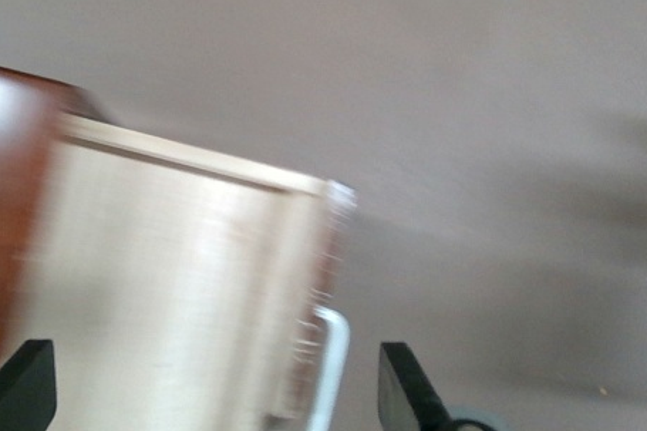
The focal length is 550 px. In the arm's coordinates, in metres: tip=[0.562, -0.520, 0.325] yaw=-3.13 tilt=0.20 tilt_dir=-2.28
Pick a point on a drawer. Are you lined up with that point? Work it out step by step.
Drawer: at (178, 313)
Spot straight below the gripper: (196, 278)
Gap right in the image ≈ -0.012 m
Gap up in the image ≈ -0.023 m
Image right, in the arm's axes = (cos(yaw), sin(yaw)) = (cos(-3.13), sin(-3.13)) = (-1.000, -0.012)
Image up, in the arm's axes = (-sin(yaw), cos(yaw)) = (0.012, -1.000)
Move = gap right * image right + gap up * image up = -0.012 * (-1.000, -0.012) + (-0.023) * (0.012, -1.000) = (0.012, 0.023) m
New position = tip + move = (0.562, -0.520) + (0.012, 0.023) = (0.574, -0.497) m
Length of the move = sqrt(0.012^2 + 0.023^2) = 0.026 m
Lined up (within 0.02 m)? 0.026 >= 0.02, so no
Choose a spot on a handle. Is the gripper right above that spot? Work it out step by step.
Handle: at (332, 386)
Spot straight below the gripper: (196, 278)
Gap right in the image ≈ 0.126 m
Gap up in the image ≈ -0.120 m
Image right, in the arm's axes = (cos(yaw), sin(yaw)) = (cos(-3.13), sin(-3.13)) = (-1.000, -0.012)
Image up, in the arm's axes = (-sin(yaw), cos(yaw)) = (0.012, -1.000)
Move = gap right * image right + gap up * image up = 0.126 * (-1.000, -0.012) + (-0.120) * (0.012, -1.000) = (-0.127, 0.118) m
New position = tip + move = (0.562, -0.520) + (-0.127, 0.118) = (0.435, -0.402) m
Length of the move = sqrt((-0.127)^2 + 0.118^2) = 0.173 m
Lined up (within 0.02 m)? 0.173 >= 0.02, so no
